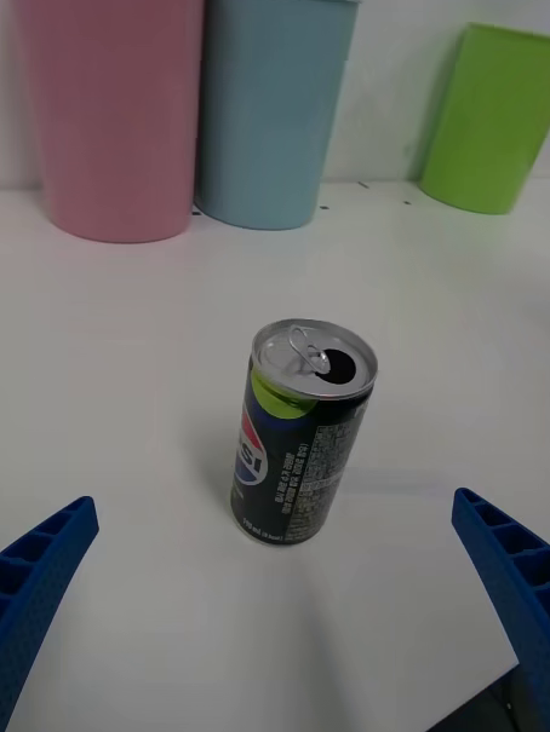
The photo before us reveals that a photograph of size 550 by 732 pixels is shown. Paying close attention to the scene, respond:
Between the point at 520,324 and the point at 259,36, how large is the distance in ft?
1.18

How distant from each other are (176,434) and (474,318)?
31.1cm

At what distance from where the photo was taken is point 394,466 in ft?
0.95

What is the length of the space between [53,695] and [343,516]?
0.15 meters

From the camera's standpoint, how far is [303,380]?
18.4 cm

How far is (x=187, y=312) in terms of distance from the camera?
15.46 inches

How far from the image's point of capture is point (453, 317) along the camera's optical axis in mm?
447

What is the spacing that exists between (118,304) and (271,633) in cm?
27.9

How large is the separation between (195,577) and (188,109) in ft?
1.33

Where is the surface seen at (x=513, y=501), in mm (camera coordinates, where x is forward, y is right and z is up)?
(281, 142, -81)

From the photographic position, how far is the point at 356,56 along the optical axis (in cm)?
63.4

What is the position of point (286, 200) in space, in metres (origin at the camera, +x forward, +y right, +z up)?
(0.535, 0.013, 0.186)

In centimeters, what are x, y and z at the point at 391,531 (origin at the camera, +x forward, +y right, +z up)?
(25.4, 6.3, -9.0)

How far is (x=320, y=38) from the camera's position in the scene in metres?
0.44

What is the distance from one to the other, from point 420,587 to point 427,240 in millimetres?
471

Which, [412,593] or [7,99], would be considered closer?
[412,593]

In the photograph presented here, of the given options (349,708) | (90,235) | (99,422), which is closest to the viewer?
(349,708)

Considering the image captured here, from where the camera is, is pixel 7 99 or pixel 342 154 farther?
pixel 342 154

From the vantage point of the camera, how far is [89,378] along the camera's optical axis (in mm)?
315

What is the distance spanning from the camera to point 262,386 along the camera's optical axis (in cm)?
18.6

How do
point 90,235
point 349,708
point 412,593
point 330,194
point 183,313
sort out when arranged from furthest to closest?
point 330,194
point 90,235
point 183,313
point 412,593
point 349,708

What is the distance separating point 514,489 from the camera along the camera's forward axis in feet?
0.95

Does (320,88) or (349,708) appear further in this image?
(320,88)
